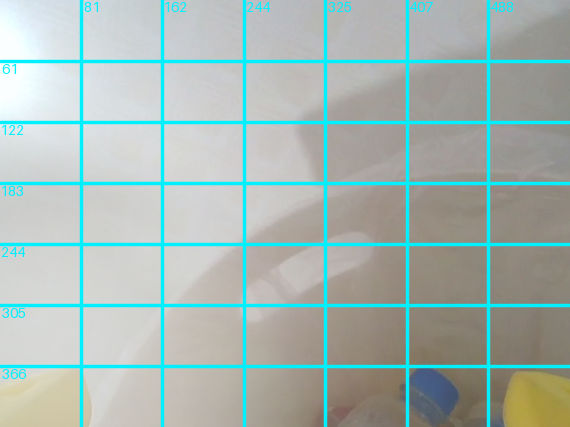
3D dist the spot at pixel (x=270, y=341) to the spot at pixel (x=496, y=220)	14.3 cm.
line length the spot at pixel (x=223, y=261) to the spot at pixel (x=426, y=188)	11.6 cm.
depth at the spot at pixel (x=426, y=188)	23.7 cm.
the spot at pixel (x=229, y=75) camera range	29.6 cm.
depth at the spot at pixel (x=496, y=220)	23.4 cm.
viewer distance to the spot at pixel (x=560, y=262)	22.6 cm.
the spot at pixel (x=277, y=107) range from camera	31.2 cm.
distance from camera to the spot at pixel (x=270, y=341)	25.8 cm.
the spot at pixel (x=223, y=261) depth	23.9 cm.
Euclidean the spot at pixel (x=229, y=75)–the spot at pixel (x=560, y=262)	22.6 cm.
